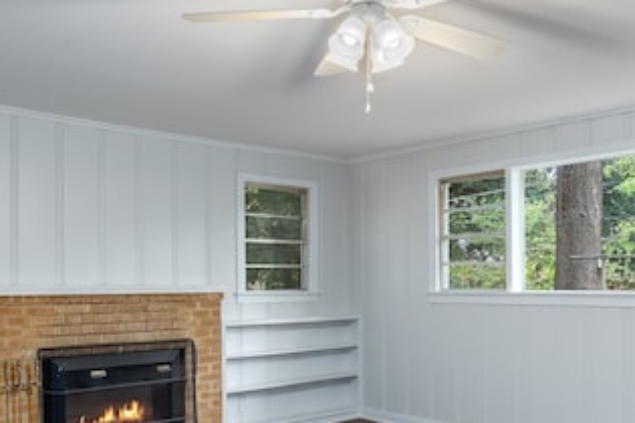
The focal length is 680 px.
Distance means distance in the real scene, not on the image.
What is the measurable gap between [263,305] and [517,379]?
2.35 m

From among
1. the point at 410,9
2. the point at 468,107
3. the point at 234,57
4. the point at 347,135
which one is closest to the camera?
the point at 410,9

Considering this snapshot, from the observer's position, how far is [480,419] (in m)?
5.46

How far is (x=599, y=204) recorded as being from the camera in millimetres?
5069

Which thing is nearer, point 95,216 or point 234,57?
point 234,57

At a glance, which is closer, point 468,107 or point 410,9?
point 410,9

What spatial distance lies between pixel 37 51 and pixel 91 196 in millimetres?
1736

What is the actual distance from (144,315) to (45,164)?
1295mm

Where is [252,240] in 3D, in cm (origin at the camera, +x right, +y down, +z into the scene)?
(-57, 28, 626)

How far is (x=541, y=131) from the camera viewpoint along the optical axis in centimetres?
524

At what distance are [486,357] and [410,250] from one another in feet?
4.15

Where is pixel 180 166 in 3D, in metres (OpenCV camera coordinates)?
(-1.11, -0.35, 5.85)

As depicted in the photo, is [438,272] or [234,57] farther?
[438,272]

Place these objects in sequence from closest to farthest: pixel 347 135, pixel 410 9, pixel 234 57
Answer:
pixel 410 9 < pixel 234 57 < pixel 347 135

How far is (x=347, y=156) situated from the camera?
22.0 feet

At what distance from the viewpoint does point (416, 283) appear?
617 cm

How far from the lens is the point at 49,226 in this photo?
5165mm

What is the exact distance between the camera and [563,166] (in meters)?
5.20

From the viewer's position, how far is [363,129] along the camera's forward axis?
219 inches

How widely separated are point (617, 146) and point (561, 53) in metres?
1.37

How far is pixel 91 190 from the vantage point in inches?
213

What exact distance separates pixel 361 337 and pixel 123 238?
8.17 feet

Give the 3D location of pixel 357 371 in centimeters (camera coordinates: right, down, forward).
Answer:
(41, 160, 664)
